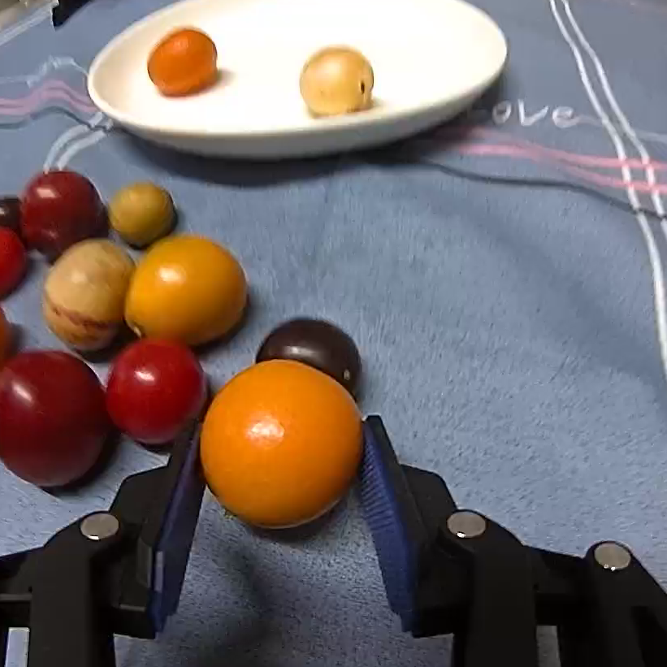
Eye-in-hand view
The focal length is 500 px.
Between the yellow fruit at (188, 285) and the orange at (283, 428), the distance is 6.5 centimeters.
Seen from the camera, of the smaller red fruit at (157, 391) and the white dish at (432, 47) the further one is the white dish.
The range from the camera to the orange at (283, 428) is 10.2 centimeters.
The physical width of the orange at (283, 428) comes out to 3.6 centimeters.
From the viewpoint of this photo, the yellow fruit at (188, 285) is 15.0 centimeters away.
